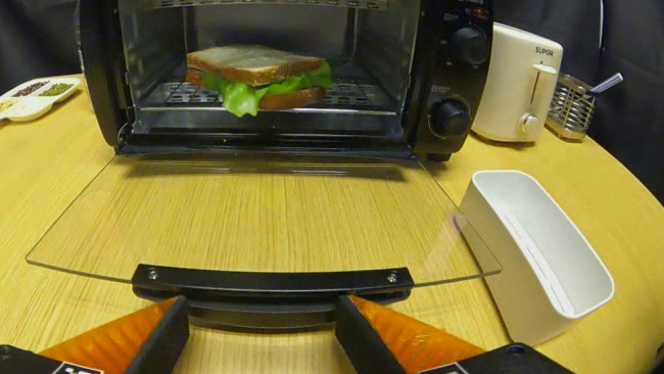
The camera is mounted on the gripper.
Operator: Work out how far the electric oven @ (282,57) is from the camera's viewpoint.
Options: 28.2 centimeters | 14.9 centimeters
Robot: 28.2 centimeters
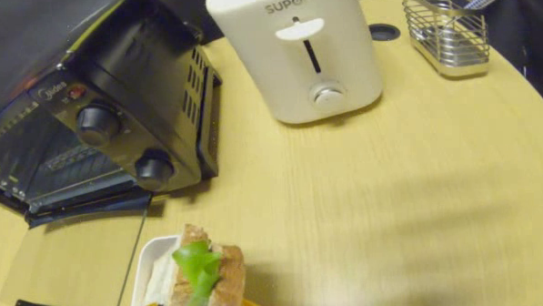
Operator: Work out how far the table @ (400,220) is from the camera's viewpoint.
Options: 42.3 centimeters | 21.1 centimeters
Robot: 21.1 centimeters
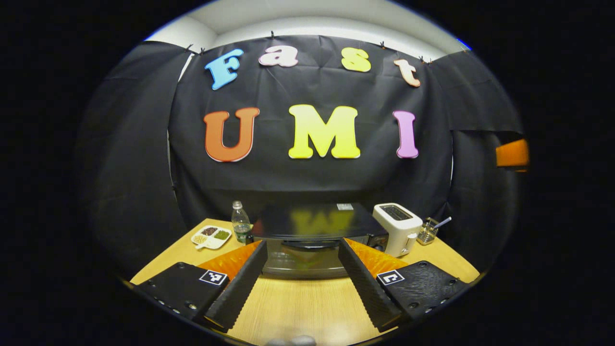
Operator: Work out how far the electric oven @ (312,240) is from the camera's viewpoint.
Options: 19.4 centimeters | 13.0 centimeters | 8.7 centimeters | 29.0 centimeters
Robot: 29.0 centimeters
